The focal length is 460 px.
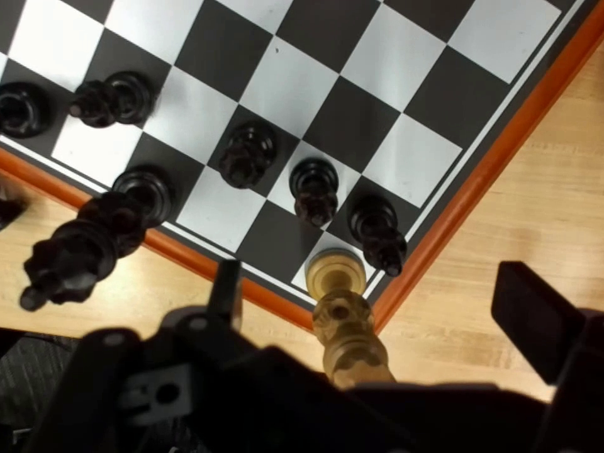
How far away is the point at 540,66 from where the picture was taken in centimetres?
24.4

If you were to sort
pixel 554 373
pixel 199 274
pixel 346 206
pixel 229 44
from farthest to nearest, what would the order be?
pixel 199 274
pixel 346 206
pixel 229 44
pixel 554 373

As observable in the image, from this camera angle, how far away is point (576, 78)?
263 millimetres

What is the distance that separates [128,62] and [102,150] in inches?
2.04

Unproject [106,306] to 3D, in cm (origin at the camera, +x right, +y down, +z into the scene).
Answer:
(-13.4, 5.5, 31.2)

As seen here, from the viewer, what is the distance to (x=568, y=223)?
293 millimetres

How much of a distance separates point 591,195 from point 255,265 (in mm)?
209

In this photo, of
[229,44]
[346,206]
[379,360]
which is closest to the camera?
[379,360]

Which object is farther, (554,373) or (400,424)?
(554,373)

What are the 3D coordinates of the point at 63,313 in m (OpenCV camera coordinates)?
(-0.166, 0.061, 0.314)

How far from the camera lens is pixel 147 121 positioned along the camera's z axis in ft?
0.833

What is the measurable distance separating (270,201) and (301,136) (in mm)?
42

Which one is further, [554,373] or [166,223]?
[166,223]

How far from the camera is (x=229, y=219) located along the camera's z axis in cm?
27.3

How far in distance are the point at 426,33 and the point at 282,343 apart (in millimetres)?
213

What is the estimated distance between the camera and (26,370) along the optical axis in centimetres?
144.4

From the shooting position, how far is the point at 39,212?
0.940 feet

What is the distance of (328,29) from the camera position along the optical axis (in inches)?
9.37

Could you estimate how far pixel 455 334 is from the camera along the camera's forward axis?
322 mm

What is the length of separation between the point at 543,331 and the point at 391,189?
0.144 metres

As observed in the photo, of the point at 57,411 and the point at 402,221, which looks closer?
the point at 57,411

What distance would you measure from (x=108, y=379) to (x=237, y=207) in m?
0.185

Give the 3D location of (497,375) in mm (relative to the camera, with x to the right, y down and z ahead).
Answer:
(139, 107, 335)
